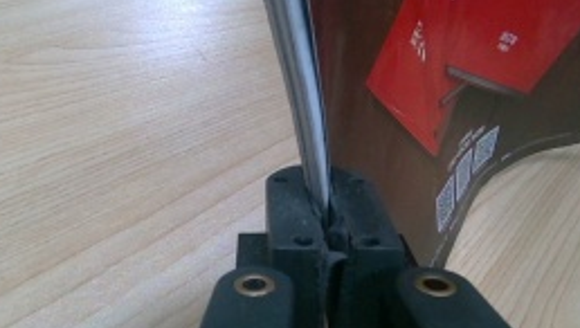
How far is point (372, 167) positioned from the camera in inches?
5.78

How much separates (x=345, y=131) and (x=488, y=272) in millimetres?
113

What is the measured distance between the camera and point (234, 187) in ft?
0.65

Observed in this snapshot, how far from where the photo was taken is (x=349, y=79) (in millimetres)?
113

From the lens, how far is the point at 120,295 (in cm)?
15.8

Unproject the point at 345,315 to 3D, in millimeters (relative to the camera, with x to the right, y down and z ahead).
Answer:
(9, 26, 82)

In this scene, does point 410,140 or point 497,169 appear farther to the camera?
point 497,169

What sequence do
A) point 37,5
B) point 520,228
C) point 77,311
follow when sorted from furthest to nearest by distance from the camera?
1. point 37,5
2. point 520,228
3. point 77,311

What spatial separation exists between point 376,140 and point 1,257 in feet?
0.42

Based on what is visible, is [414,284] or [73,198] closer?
[414,284]

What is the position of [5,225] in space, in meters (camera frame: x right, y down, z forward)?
(-0.099, 0.022, 0.164)

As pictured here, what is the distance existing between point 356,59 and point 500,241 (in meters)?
0.14

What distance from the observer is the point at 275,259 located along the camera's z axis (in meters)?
0.08

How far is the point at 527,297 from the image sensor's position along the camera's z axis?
19.7 centimetres

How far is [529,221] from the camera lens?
8.75 inches

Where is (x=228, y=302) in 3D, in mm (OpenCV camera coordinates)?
(-9, 19, 67)

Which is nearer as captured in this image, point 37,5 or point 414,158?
point 414,158

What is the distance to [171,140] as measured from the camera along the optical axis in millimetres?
205

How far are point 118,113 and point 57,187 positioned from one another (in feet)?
0.15

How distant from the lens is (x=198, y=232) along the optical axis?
18.0 centimetres

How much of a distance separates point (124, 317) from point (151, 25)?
0.510ft

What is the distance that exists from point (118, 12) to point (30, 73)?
6.1cm

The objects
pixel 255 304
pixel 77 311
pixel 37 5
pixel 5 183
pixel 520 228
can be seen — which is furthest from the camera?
pixel 37 5
